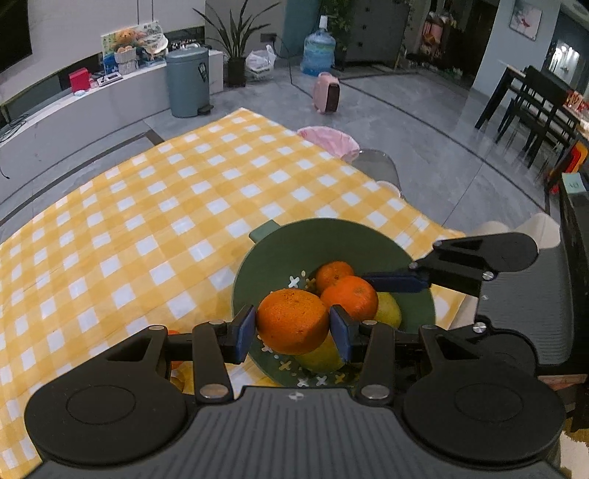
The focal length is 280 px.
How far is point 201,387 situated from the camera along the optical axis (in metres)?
0.060

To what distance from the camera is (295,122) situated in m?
1.471

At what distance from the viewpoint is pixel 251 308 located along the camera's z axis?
150 millimetres

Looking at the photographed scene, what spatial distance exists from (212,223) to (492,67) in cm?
454.4

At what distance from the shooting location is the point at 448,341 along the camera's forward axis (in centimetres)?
8.3

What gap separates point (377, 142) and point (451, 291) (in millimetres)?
1282

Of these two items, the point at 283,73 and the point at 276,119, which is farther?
the point at 283,73

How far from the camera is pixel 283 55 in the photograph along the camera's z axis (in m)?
2.088

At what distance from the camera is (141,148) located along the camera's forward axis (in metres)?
1.204

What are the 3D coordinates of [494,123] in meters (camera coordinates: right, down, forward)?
(2.243, -1.370, 2.275)

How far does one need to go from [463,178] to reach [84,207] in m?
1.669

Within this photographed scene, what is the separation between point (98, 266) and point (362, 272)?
362mm

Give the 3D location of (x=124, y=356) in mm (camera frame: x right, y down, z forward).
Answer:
(-57, 37, 73)

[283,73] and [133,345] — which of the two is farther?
[283,73]

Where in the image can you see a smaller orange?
(333,275)

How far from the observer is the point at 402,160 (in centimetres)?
135.0

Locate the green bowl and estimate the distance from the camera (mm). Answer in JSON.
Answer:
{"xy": [423, 310], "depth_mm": 256}

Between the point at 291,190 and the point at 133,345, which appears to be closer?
the point at 133,345

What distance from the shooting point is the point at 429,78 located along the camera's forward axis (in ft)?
9.784
